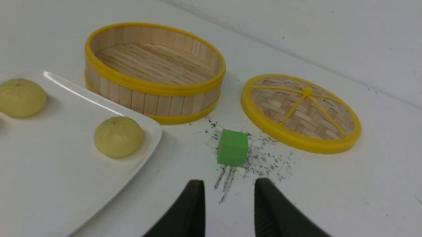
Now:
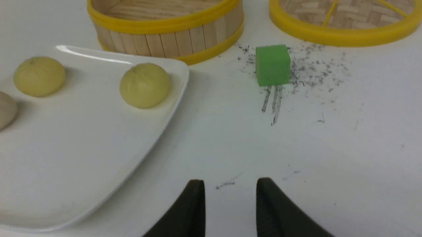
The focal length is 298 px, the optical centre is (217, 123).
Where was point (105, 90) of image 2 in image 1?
[79, 127]
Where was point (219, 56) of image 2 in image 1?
[190, 123]
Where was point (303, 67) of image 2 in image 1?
[256, 156]
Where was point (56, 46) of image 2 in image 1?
[44, 73]
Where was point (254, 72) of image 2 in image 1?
[216, 148]
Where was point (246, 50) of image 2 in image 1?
[214, 125]
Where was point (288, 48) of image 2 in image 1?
[249, 135]
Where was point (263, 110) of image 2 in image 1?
[215, 187]
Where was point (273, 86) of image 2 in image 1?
[228, 166]
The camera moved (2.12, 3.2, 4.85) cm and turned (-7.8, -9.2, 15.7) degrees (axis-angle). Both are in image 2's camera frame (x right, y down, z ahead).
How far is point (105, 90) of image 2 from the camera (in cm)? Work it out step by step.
Match in image 1: (79, 127)
Lens distortion: small
Corrected for the turn = (79, 127) rotated by (7.8, 9.2, -15.7) degrees = (134, 117)
Shift in x = 134 − 105 = 29 px
Pixels from centre = 134 − 217 = -83 px
Depth = (focal length × move right − pixels from centre × move ahead) ÷ shift = (298 × 2.12 − (-83) × 4.85) ÷ 29 = (631.76 − (-402.55)) ÷ 29 = 1034.31 ÷ 29 = 35.7 cm
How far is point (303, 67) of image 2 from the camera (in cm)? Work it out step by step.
Match in image 1: (256, 156)
Lens distortion: small
Corrected for the turn = (256, 156) rotated by (7.8, 9.2, -15.7) degrees = (308, 97)
Shift in y = 97 − 67 = 30 px
Pixels from centre = 97 − 123 = -26 px
Depth = (focal length × move down − pixels from centre × move ahead) ÷ shift = (298 × 3.2 − (-26) × 4.85) ÷ 30 = (953.6 − (-126.1)) ÷ 30 = 1079.7 ÷ 30 = 36.0 cm
